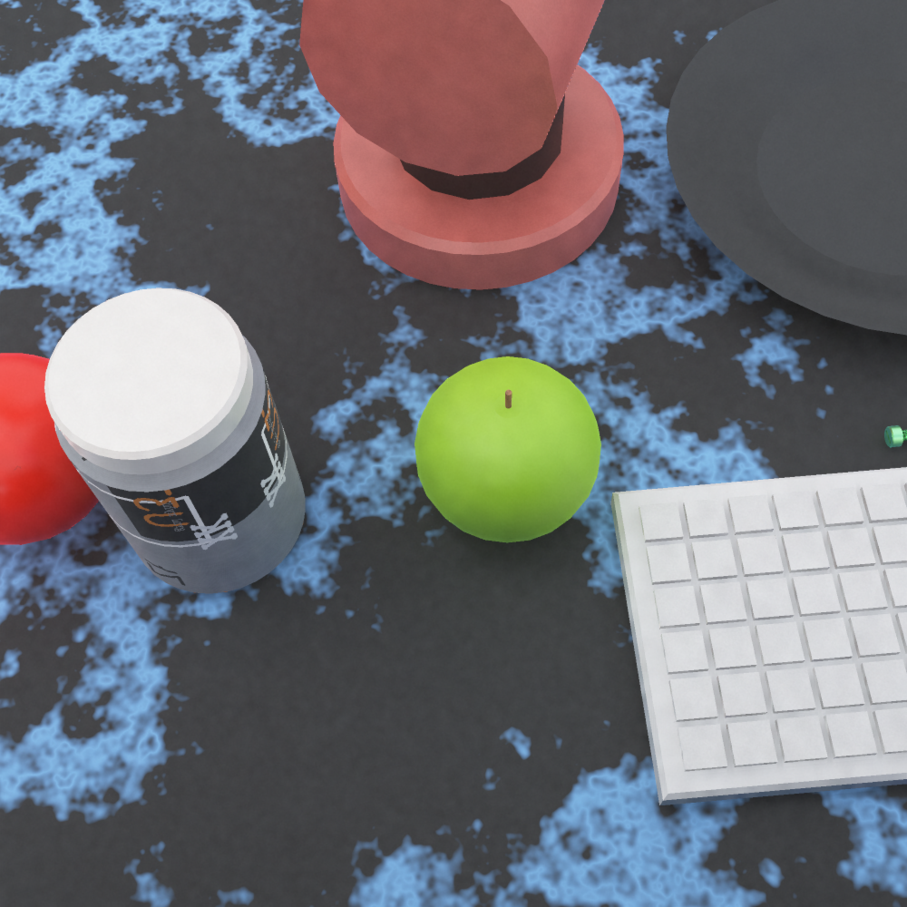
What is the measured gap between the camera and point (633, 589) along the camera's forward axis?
462 mm

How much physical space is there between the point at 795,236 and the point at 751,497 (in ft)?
0.512

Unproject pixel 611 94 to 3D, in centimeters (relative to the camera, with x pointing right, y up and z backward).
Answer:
(8.6, 19.6, -61.2)

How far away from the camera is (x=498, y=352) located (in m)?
0.535

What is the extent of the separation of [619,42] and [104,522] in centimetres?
38.4

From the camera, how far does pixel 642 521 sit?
0.472 meters

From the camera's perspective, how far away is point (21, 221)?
1.912 ft

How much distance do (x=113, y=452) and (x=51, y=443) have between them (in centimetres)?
8.4

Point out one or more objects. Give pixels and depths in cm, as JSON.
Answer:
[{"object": "jar", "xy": [178, 437], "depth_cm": 37.6}]

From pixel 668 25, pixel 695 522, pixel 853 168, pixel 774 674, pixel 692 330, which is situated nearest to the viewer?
pixel 774 674

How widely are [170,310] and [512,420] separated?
134mm

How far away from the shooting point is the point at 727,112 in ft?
1.926

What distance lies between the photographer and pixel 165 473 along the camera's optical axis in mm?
388

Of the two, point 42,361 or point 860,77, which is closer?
point 42,361

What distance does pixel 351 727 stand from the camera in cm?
45.2

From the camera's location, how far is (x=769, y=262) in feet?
1.753

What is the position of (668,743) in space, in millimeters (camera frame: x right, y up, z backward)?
(83, -111, -431)

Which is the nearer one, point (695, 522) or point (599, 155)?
point (695, 522)
